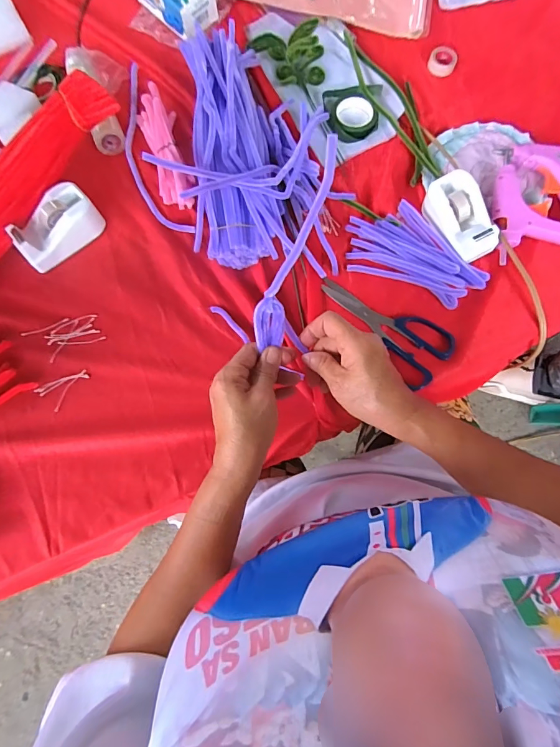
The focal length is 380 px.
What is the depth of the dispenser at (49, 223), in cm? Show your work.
Opposite edges: (21, 255), (89, 200)
Real span across the line of sight ≈ 10.3 cm
Span in the image = √((89 - 21)² + (255 - 200)²) = 87 px
Depth = focal length · real span / span in the image = 380 · 10.3 / 87 = 45.0 cm
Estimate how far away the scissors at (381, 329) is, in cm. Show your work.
Opposite edges: (324, 278), (429, 384)
Real span across the line of sight ≈ 17.5 cm
Span in the image = √((429 - 324)² + (384 - 278)²) = 149 px
Depth = focal length · real span / span in the image = 380 · 17.5 / 149 = 44.6 cm
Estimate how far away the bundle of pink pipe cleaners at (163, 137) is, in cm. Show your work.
Opposite edges: (149, 81), (180, 209)
Real span across the line of sight ≈ 16.4 cm
Span in the image = √((180 - 149)² + (209 - 81)²) = 132 px
Depth = focal length · real span / span in the image = 380 · 16.4 / 132 = 47.2 cm
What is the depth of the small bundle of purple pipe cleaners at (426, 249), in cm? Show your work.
Opposite edges: (348, 224), (489, 279)
Real span across the line of sight ≈ 18.4 cm
Span in the image = √((489 - 348)² + (279 - 224)²) = 151 px
Depth = focal length · real span / span in the image = 380 · 18.4 / 151 = 46.3 cm
